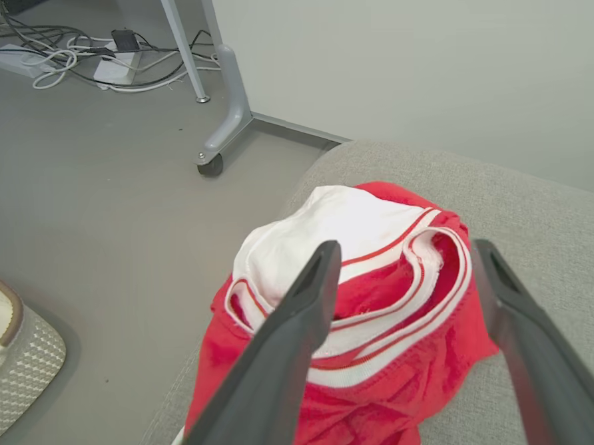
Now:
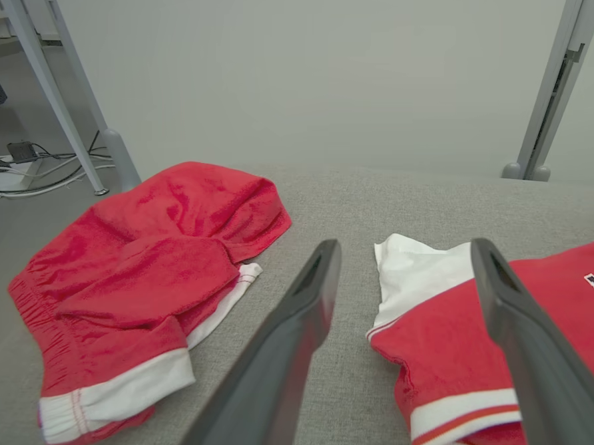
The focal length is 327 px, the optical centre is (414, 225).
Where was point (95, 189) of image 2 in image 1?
[197, 96]
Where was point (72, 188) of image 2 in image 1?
[174, 89]
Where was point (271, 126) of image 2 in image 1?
[394, 74]
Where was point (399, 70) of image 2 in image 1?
[561, 40]
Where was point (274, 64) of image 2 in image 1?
[417, 6]
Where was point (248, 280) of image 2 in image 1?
hidden
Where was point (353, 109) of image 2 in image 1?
[491, 74]
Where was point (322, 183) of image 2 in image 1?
[484, 202]
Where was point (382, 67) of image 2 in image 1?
[542, 33]
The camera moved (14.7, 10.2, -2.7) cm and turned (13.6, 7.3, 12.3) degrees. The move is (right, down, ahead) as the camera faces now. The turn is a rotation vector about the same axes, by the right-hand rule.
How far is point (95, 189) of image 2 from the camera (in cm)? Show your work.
In image 1: (197, 96)
Lens distortion: too large to triangulate
Estimated depth ~ 95.6 cm
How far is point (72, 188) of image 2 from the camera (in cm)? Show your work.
In image 1: (174, 89)
Lens distortion: too large to triangulate
Estimated depth ~ 97.9 cm
